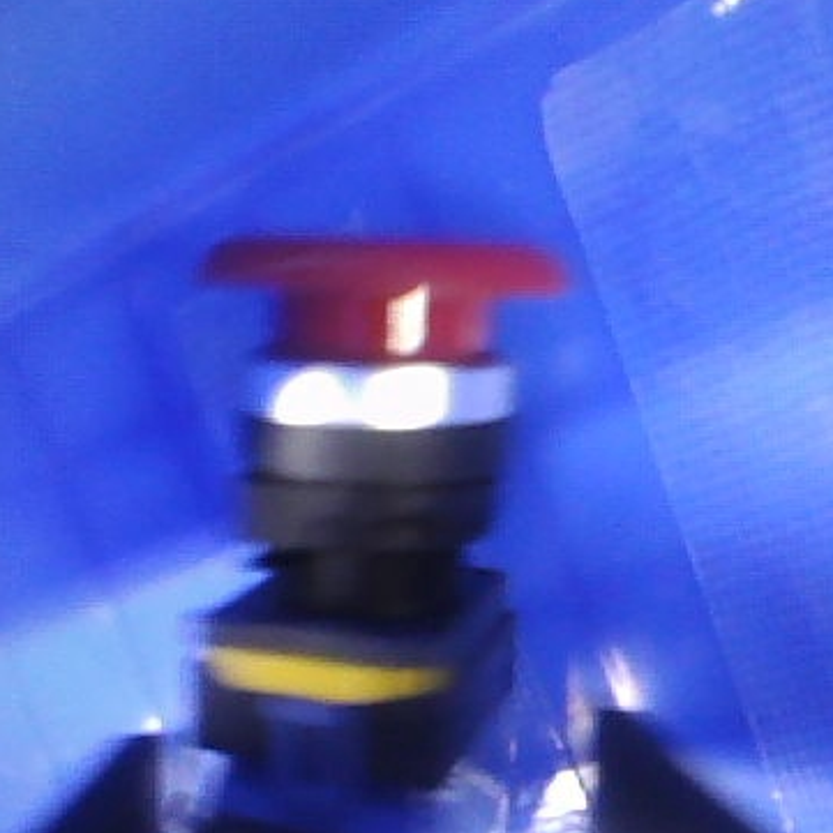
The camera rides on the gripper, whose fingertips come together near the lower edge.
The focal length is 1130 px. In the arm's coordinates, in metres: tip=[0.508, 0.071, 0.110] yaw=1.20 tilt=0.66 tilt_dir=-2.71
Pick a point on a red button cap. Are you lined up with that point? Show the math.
Red button cap: at (374, 301)
Where the gripper would land if it went straight down: (384, 806)
Offset right in the picture ≈ 0.005 m
Offset up in the picture ≈ 0.050 m
Picture right, in the arm's axes = (cos(yaw), sin(yaw)) = (cos(1.20), sin(1.20)) = (0.362, 0.932)
Picture up, in the arm's axes = (-sin(yaw), cos(yaw)) = (-0.932, 0.362)
Move = offset right · picture right + offset up · picture up = 0.005 · (0.362, 0.932) + 0.050 · (-0.932, 0.362) = (-0.045, 0.023) m
Target = tip + move = (0.508, 0.071) + (-0.045, 0.023) = (0.463, 0.094) m
Distance to move = √((-0.045)² + 0.023²) = 0.051 m
Lined up (within 0.02 m)? 0.051 ≥ 0.02, so no
